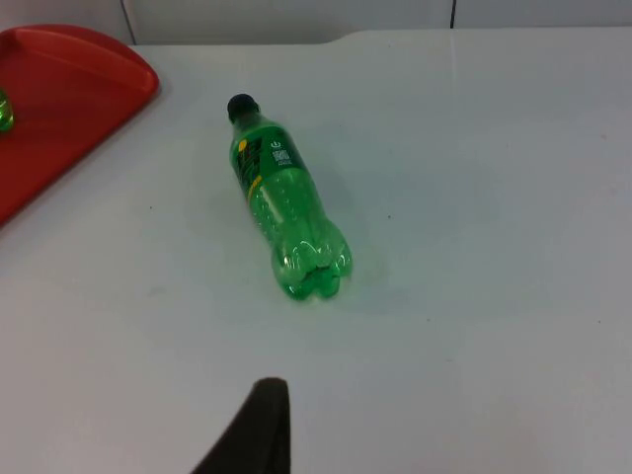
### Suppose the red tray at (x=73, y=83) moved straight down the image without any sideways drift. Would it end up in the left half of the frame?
yes

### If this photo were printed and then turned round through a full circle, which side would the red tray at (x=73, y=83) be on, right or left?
left

